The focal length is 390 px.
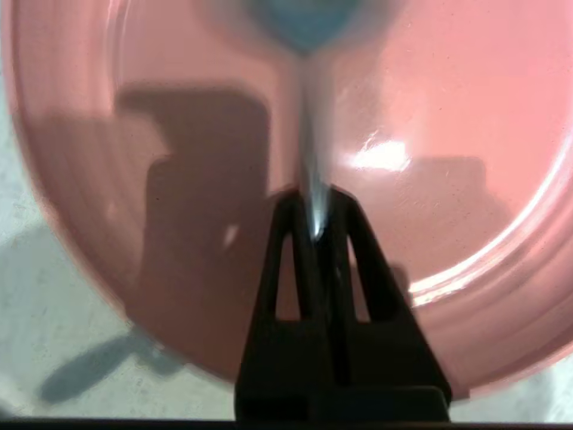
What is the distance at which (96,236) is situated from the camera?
123 mm

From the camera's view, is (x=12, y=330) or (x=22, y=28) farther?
(x=12, y=330)

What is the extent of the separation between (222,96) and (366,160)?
0.05m

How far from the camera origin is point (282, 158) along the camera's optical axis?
13.5cm

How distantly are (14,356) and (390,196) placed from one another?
158mm

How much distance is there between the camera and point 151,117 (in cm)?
12.8

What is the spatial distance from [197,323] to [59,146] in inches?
2.79

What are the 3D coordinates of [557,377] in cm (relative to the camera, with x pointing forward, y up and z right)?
(15.2, -6.3, 10.5)

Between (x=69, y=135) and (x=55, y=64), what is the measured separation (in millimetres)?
21

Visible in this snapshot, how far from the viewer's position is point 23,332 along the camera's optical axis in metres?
0.15

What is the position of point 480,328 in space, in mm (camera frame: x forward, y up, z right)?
(129, -37, 64)

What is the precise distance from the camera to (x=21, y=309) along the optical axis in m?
0.15

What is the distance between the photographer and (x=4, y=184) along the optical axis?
0.14 metres

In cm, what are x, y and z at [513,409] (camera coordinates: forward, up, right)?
(15.7, -7.8, 9.1)

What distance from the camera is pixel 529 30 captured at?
127mm

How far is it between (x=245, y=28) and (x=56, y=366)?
14.8 cm

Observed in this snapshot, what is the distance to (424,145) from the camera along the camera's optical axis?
0.13 metres

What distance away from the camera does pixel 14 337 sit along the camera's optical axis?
0.494ft

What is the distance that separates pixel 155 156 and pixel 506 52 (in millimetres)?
121

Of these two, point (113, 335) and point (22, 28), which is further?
point (113, 335)
